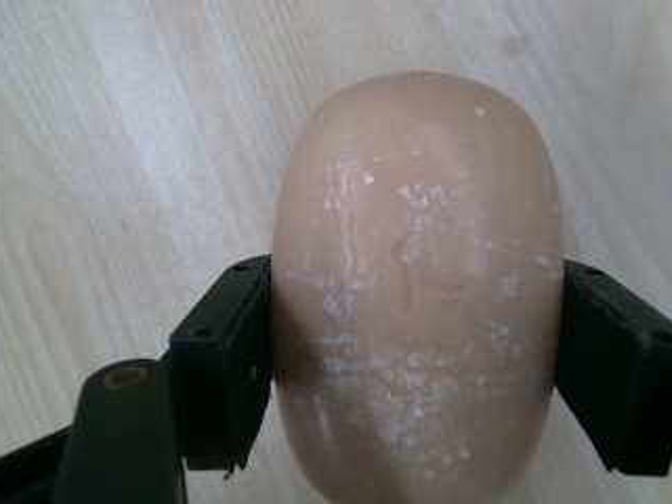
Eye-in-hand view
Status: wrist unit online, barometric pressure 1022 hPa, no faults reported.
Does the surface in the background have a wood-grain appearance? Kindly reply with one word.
Yes
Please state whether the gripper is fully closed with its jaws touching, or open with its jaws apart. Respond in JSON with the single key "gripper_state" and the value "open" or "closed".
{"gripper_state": "open"}
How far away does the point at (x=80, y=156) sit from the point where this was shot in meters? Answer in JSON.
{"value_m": 0.133}
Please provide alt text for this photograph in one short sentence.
A rounded, tan object with white marks sits between two black gripper jaws above a pale wood-grain surface.
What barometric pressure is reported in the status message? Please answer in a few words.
1022 hPa
